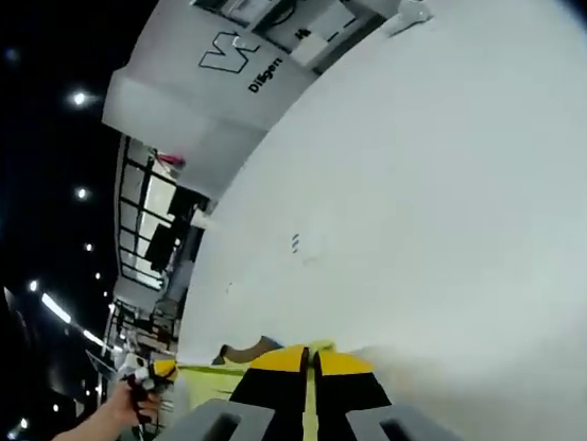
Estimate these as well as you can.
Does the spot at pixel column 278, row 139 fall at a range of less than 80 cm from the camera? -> yes
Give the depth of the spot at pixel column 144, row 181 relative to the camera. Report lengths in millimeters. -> About 3321 mm.
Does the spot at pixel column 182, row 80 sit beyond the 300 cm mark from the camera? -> no
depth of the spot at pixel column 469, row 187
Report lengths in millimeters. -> The camera is 111 mm from the spot at pixel column 469, row 187.
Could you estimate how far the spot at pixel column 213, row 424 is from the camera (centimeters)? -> 4 cm from the camera.
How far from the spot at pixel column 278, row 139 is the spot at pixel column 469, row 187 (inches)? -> Somewhere around 21 in.
